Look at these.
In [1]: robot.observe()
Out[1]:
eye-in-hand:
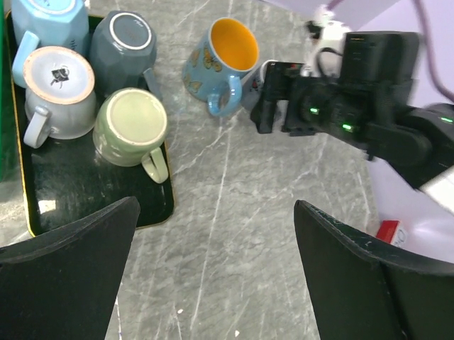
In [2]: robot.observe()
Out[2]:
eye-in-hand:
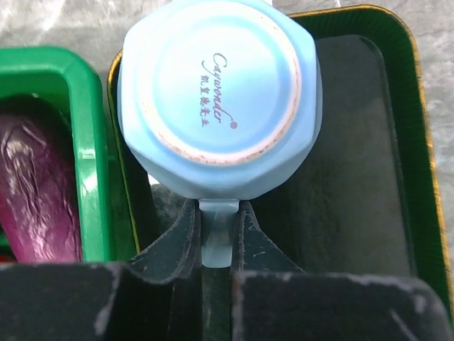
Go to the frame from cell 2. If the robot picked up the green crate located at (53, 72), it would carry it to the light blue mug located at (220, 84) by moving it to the right in the frame.
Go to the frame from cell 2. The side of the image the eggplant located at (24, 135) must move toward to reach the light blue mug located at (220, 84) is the right.
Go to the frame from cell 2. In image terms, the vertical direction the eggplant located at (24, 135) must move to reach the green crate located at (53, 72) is up.
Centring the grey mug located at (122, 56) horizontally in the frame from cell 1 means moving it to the right.
